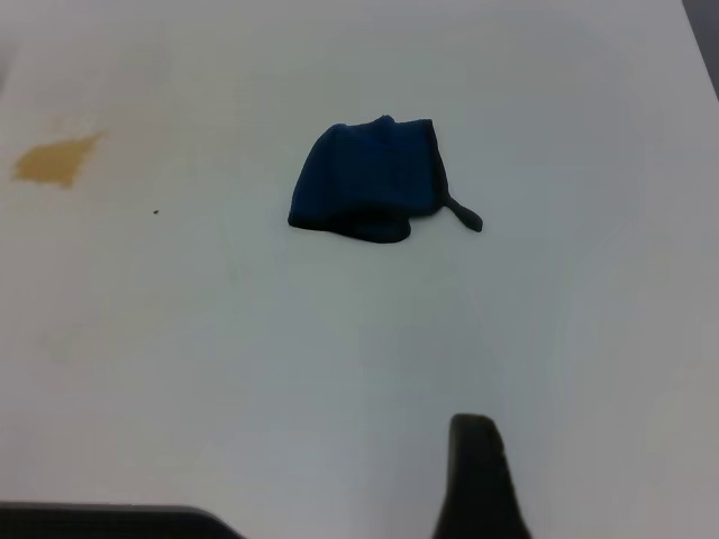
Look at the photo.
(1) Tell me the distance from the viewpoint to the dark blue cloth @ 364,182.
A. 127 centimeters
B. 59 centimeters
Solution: B
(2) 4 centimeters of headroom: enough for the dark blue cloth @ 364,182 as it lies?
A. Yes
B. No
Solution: A
